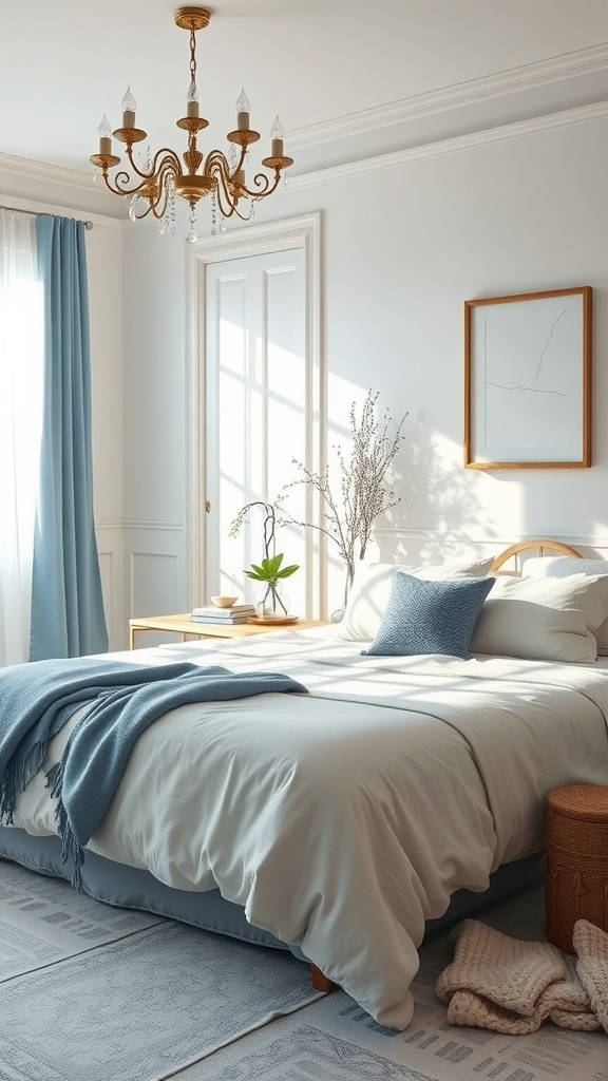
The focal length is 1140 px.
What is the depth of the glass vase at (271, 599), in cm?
552.7
